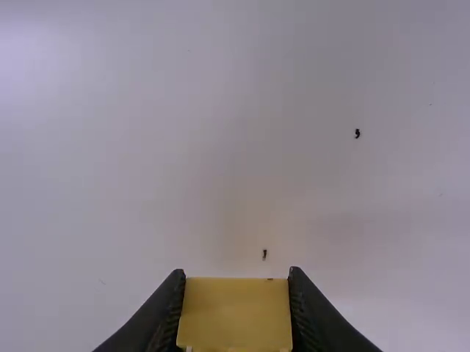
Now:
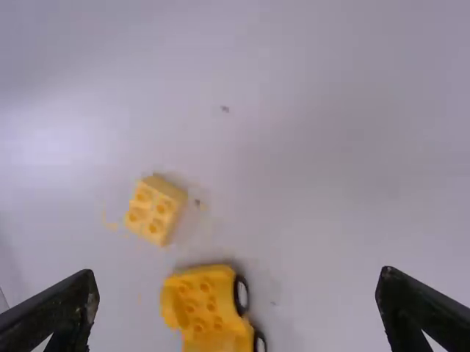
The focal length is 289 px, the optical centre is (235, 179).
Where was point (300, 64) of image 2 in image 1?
out of view
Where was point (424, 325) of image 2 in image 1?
on the gripper
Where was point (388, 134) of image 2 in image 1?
out of view
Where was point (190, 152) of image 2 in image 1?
[290, 191]
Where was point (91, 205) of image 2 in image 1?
[93, 227]
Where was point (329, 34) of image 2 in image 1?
out of view
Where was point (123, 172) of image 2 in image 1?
[161, 193]
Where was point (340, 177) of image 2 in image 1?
out of view
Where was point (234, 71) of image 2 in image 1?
[421, 82]
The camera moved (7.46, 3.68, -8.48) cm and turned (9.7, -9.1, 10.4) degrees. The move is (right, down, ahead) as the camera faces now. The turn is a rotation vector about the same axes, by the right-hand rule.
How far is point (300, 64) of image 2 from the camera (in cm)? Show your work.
Match in image 1: out of view, so can't triangulate
Depth by eye ≈ 16.8 cm
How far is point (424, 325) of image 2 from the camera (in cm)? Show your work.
Match in image 1: it moves with the camera, so can't triangulate
Depth by eye ≈ 7.2 cm
